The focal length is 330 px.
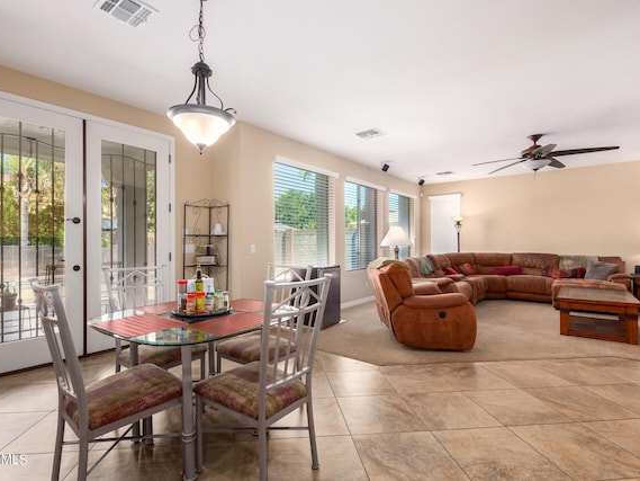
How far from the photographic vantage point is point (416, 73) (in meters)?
3.04

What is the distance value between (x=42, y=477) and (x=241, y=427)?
1020 millimetres

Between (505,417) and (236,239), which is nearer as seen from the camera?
(505,417)

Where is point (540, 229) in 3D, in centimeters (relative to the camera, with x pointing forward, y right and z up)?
(732, 469, 24)

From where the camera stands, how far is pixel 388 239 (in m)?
6.23

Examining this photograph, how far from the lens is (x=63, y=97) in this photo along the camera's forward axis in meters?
3.13

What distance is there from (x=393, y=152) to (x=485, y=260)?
3.50 m

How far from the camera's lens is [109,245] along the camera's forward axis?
3.47m

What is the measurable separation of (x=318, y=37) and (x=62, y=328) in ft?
7.91

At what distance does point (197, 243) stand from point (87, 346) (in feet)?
5.23

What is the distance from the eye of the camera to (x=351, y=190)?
20.9ft

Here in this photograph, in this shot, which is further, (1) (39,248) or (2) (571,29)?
(1) (39,248)

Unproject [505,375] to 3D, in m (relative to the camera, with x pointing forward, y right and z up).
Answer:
(3.05, 1.65, -1.20)

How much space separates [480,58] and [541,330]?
353 cm

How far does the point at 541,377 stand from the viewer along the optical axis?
3010 mm

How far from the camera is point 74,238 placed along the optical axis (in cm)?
320

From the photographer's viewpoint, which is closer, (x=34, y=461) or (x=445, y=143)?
(x=34, y=461)

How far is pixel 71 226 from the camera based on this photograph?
10.4 ft

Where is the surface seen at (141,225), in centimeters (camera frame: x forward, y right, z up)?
(372, -203, 16)

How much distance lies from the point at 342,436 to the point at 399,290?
77.9 inches

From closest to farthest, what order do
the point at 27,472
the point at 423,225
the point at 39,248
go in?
the point at 27,472
the point at 39,248
the point at 423,225

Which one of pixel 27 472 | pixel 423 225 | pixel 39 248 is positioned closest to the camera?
pixel 27 472

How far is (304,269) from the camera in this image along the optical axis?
4319 millimetres
